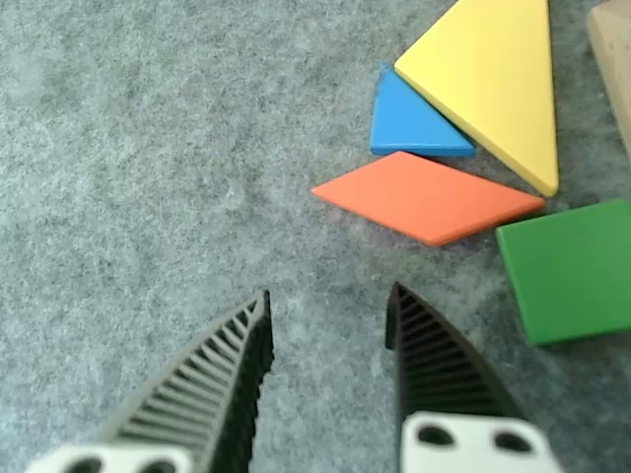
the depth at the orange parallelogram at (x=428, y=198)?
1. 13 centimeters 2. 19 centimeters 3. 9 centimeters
1.
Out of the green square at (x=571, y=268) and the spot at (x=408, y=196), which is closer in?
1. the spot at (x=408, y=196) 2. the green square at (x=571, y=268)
2.
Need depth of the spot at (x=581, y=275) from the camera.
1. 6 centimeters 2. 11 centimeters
2.
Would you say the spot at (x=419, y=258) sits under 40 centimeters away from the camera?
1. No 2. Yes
2.
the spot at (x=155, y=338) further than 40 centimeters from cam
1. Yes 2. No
2.
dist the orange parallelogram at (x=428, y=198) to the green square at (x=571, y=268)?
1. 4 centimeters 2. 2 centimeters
1.
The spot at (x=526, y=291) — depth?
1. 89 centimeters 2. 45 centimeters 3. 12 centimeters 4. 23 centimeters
3.
